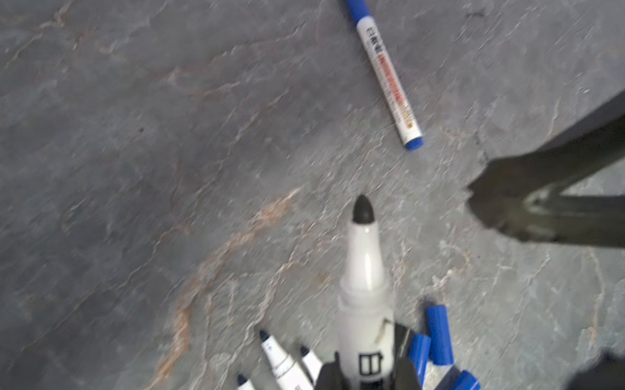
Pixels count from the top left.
Operator: How far from the camera would you say the black-tipped pen at x=364, y=304 is?
[a] 3.1 inches
[b] 1.4 inches
Robot: [a] 3.1 inches
Operator: In terms of depth, which comes first from the camera: point x=283, y=71 or point x=5, y=204?
[a] point x=5, y=204
[b] point x=283, y=71
Robot: [a] point x=5, y=204
Operator: does the capped pen at x=385, y=65 sit further than 4.7 inches away from the lens
[a] No
[b] Yes
Robot: [b] Yes
Operator: the depth at point x=117, y=20?
[a] 9.2 inches
[b] 44.6 inches
[c] 20.3 inches
Robot: [a] 9.2 inches
